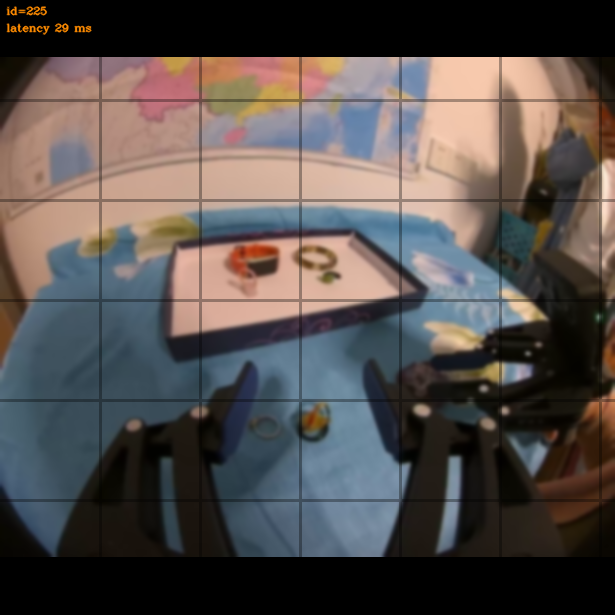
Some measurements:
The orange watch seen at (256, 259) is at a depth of 27.7 cm.
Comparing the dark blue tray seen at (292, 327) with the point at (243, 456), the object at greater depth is the dark blue tray seen at (292, 327).
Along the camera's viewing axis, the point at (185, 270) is 28.1 cm out.
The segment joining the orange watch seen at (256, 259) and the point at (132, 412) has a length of 21.4 cm.
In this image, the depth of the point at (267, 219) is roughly 39.1 cm.
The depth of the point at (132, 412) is 13.0 cm.
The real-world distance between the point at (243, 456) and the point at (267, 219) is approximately 36.2 cm.
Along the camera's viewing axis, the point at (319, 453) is 14.0 cm out.
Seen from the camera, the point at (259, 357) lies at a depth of 20.1 cm.
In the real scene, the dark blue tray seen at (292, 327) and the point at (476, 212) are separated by 84.4 cm, point to point.
